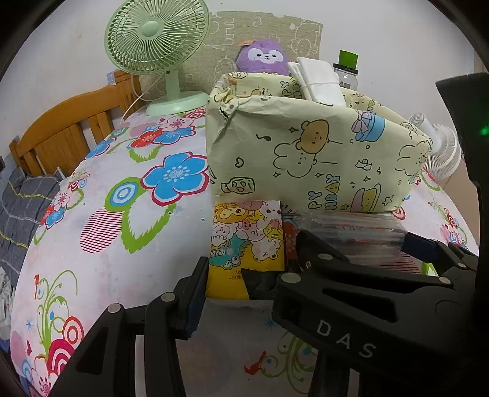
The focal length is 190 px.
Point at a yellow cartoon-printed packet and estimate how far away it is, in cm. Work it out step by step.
Position in the image: (248, 244)
Edge pixels: (211, 246), (284, 252)
Size in the image = sqrt((284 - 211)**2 + (252 - 246)**2) = 73 px
Physical size ~ 4.5 cm
Depth = focal length * physical size / size in the image = 190 * 4.5 / 73 = 11.7 cm
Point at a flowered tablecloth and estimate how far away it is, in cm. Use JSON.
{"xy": [101, 232], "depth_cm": 14.3}
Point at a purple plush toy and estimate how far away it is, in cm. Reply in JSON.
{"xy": [264, 58], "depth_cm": 34.5}
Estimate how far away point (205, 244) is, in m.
0.141
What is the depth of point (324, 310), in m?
0.051
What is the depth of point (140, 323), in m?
0.060
